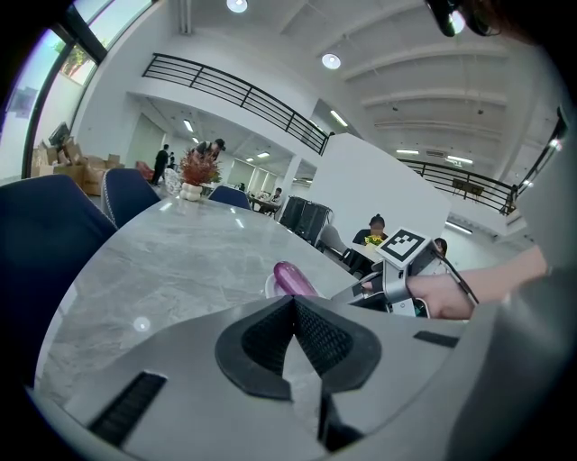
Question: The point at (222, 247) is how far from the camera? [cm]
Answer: 33.8 centimetres

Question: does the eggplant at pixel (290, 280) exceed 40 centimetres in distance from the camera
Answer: no

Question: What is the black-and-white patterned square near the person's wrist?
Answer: It looks like a printed visual marker of the kind used for tracking.

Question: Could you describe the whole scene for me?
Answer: A gripper is held over a glossy, marbled grey table with a purple, eggplant-like object on it, while a forearm with a device strapped on reaches in from the right. Dark blue chairs and a reddish plant arrangement are at the table, and several people are around the room. The space is bright and white, with a high ceiling and an upper level lined with black railings.

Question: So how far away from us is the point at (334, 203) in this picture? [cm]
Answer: 369.7 centimetres

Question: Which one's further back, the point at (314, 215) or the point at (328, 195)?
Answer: the point at (328, 195)

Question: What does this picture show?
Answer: It shows a wide, fisheye view from a gripper facing a purple object on a table in a bright, high-ceilinged room with people in the background.

